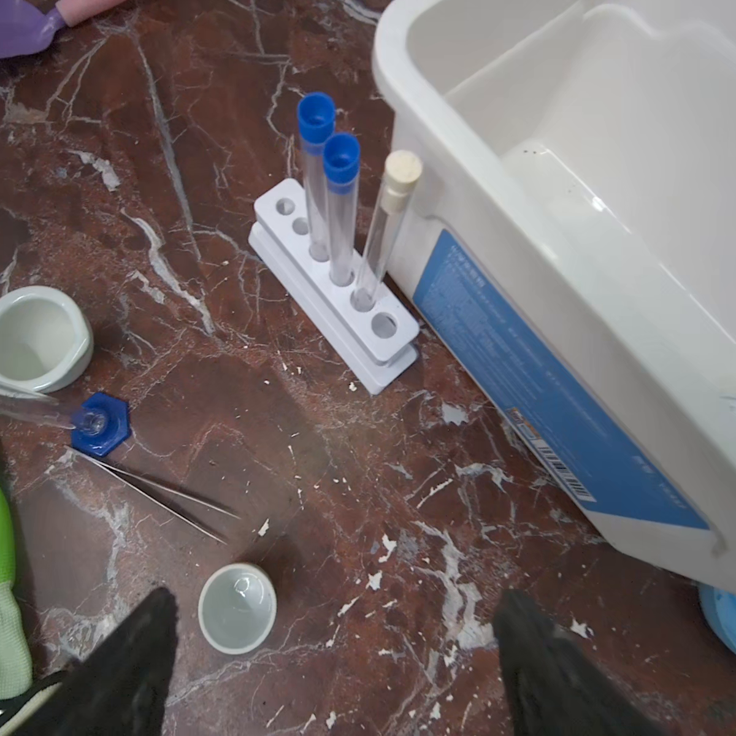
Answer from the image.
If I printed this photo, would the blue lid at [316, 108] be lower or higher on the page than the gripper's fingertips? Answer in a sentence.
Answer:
The blue lid at [316, 108] is higher in the photo.
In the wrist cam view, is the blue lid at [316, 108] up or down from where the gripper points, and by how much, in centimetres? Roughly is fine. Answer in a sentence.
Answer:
The up/down move of the end effector in its own frame that lines it up with the blue lid at [316, 108] is 10 centimeters up.
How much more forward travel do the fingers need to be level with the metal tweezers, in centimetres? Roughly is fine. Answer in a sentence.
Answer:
The axial distance from the jaws to the metal tweezers is 17 centimeters.
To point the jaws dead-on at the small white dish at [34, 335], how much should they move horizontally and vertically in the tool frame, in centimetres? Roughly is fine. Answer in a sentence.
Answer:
The in-plane displacement from the gripper axis to the small white dish at [34, 335] amounts to 21 centimeters to the left and 3 centimeters down.
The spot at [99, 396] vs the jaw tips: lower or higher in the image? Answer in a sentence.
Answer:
In the image, the spot at [99, 396] appears higher than the jaw tips.
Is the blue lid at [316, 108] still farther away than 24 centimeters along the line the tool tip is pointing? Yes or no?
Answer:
no
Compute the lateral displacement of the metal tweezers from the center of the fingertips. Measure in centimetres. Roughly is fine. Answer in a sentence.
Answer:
Seen from the wrist camera, the metal tweezers are offset from the fingertips by 15 centimeters to the left.
